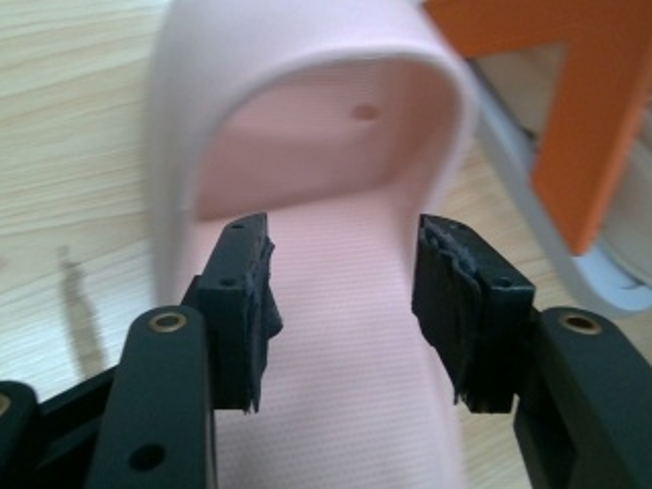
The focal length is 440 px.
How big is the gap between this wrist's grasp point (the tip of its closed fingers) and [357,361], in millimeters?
67

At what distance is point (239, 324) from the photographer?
0.076m

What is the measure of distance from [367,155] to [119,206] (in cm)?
10.3

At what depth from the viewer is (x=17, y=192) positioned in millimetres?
154

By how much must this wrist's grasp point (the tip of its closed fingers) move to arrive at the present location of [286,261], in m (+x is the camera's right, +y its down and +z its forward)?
(-0.019, 0.005, 0.059)

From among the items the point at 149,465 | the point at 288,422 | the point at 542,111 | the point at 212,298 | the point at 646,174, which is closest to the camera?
the point at 149,465

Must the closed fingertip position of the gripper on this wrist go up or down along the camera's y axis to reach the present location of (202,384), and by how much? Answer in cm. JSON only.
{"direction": "down", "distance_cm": 1.7}

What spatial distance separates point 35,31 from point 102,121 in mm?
53

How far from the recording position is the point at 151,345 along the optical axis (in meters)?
0.066

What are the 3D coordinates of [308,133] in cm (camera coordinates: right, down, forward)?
(-0.8, -4.6, 18.5)

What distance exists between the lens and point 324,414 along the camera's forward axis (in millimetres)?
154

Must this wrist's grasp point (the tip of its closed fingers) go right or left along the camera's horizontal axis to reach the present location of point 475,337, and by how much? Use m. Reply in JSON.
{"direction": "right", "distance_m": 0.023}

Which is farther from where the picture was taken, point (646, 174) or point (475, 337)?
point (646, 174)

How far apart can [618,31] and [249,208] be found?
0.463ft

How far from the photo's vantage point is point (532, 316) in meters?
0.078

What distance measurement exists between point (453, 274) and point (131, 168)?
13.4cm

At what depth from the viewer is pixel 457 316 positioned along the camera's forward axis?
0.087 m

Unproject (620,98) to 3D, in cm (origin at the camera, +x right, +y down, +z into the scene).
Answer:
(10.1, -5.0, 15.7)

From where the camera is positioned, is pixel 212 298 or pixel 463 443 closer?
pixel 212 298

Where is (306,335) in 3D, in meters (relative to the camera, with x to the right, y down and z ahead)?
(-0.007, 0.033, 0.162)

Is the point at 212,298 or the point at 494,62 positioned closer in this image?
the point at 212,298

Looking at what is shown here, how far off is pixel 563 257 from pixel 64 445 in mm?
195

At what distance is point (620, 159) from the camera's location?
16.7cm

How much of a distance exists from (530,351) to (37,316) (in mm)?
145

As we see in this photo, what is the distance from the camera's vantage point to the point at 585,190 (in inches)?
6.98

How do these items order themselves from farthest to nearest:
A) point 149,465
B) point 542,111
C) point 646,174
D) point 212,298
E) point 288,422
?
point 542,111 → point 646,174 → point 288,422 → point 212,298 → point 149,465

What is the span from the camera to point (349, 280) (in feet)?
0.574
